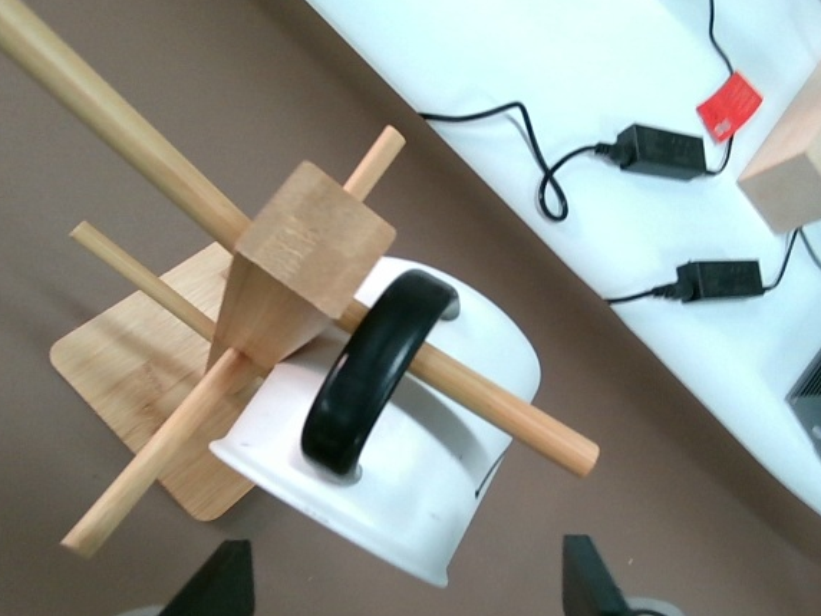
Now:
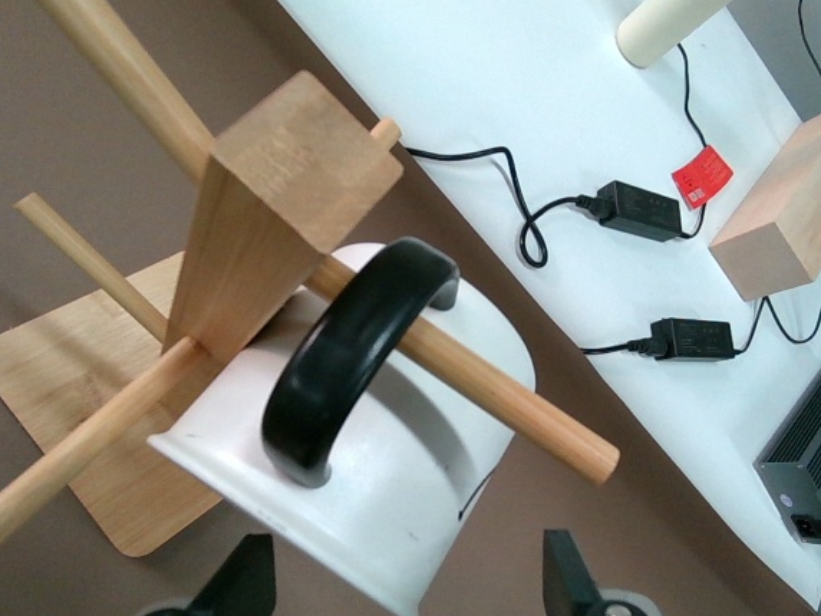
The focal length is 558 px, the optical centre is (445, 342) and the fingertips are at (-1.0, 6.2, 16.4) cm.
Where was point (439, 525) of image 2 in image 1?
[457, 505]
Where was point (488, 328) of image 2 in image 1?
[490, 330]
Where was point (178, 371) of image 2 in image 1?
[228, 379]
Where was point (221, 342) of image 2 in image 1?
[261, 354]
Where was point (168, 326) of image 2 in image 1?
[214, 339]
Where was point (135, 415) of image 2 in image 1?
[197, 422]
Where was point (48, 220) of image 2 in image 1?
[98, 244]
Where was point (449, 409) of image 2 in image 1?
[459, 410]
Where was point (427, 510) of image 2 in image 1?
[445, 494]
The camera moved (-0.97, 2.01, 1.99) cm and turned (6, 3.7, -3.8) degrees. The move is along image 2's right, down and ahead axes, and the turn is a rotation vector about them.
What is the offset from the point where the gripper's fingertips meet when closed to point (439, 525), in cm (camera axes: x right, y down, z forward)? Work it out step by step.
Same point in image 1: (457, 505)
Lens distortion: small
Without the rotation = (457, 505) rotated by (-6, -3.7, 3.8) degrees = (407, 570)
Shift in y = 570 - 525 = 45 px
Pixels from centre = 570 - 342 = 228 px
Depth = (focal length * move down - pixels from centre * move ahead) / shift = (558 * 2.01 - 228 * 1.99) / 45 = (1121.58 - 453.72) / 45 = 667.86 / 45 = 14.8 cm
Right of the camera = (x - centre x) * depth / focal length = (439 - 445) * 14.8 / 558 = -0.2 cm
Down from the camera = (y - centre y) * depth / focal length = (525 - 342) * 14.8 / 558 = 4.9 cm
Offset = (right, down, depth) - fingertips = (-0.2, 4.9, 14.8) - (-1.0, 6.2, 16.4) = (0.8, -1.3, -1.6) cm
Between the fingers? maybe
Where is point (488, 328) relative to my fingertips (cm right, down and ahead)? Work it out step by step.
Same point in image 1: (490, 330)
Lens distortion: small
Without the rotation = (490, 330) rotated by (-6, -3.7, 3.8) degrees = (453, 390)
Shift in y = 390 - 328 = 62 px
Pixels from centre = 390 - 342 = 48 px
Depth = (focal length * move down - pixels from centre * move ahead) / shift = (558 * 2.01 - 48 * 1.99) / 62 = (1121.58 - 95.52) / 62 = 1026.06 / 62 = 16.5 cm
Right of the camera = (x - centre x) * depth / focal length = (488 - 445) * 16.5 / 558 = 1.3 cm
Down from the camera = (y - centre y) * depth / focal length = (328 - 342) * 16.5 / 558 = -0.4 cm
Offset = (right, down, depth) - fingertips = (1.3, -0.4, 16.5) - (-1.0, 6.2, 16.4) = (2.3, -6.6, 0.1) cm
Between the fingers? no
